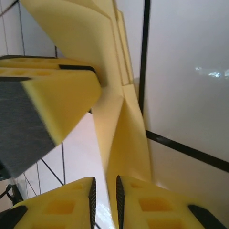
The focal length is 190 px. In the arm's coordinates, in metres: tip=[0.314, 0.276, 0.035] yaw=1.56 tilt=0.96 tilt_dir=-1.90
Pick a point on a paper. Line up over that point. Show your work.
Paper: pixel (124, 128)
Going straight down, the gripper lands at: (136, 173)
Gap right in the image ≈ -0.008 m
Gap up in the image ≈ 0.024 m
Image right, in the arm's axes = (cos(yaw), sin(yaw)) = (cos(1.56), sin(1.56)) = (0.011, 1.000)
Image up, in the arm's axes = (-sin(yaw), cos(yaw)) = (-1.000, 0.011)
Move = gap right * image right + gap up * image up = -0.008 * (0.011, 1.000) + 0.024 * (-1.000, 0.011) = (-0.024, -0.008) m
Target = tip + move = (0.314, 0.276) + (-0.024, -0.008) = (0.290, 0.268) m
Distance to move = sqrt((-0.024)^2 + (-0.008)^2) = 0.025 m
Lined up before moving (within 0.02 m)? 0.025 >= 0.02, so no
